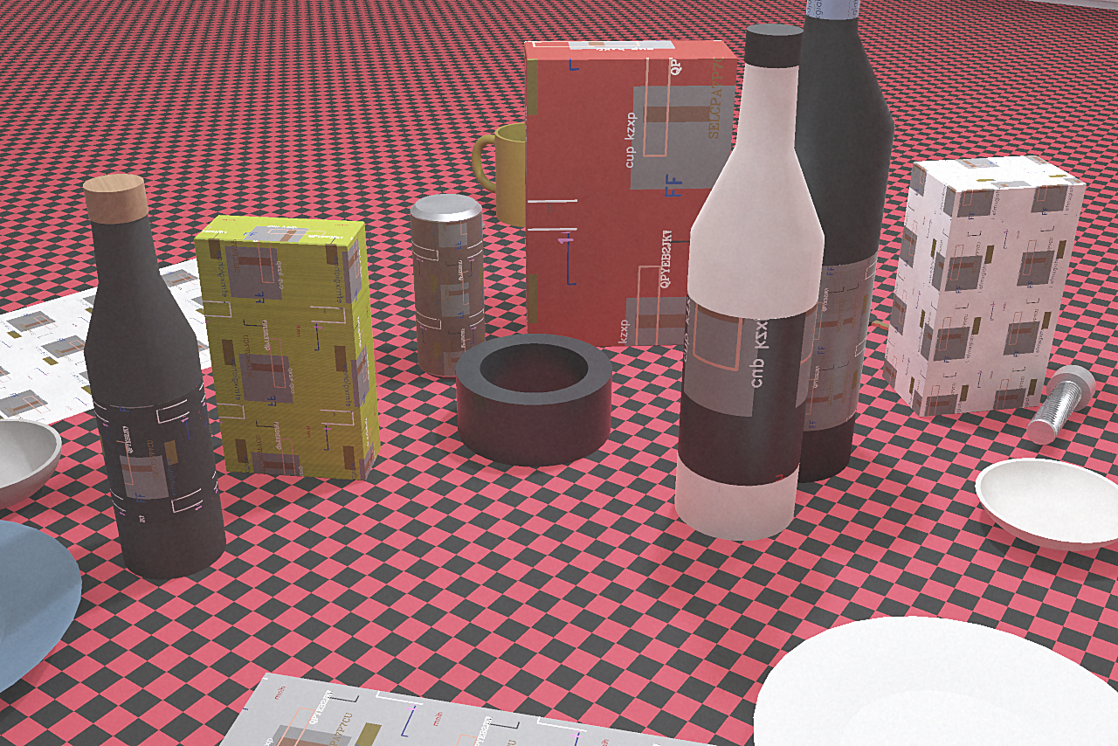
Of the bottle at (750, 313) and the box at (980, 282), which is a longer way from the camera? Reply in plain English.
Farther: the box
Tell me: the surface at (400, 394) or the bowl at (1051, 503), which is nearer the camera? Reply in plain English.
It's the bowl at (1051, 503).
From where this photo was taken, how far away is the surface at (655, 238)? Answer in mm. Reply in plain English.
Approximately 944 mm.
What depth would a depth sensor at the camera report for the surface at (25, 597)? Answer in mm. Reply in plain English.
677 mm, roughly.
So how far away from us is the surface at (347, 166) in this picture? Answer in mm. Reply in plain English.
It's roughly 1404 mm from the lens.
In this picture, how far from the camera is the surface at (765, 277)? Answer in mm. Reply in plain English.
Estimated at 664 mm.
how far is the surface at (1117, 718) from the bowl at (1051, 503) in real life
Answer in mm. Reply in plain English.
They're about 211 mm apart.
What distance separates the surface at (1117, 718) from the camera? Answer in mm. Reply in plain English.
About 588 mm.
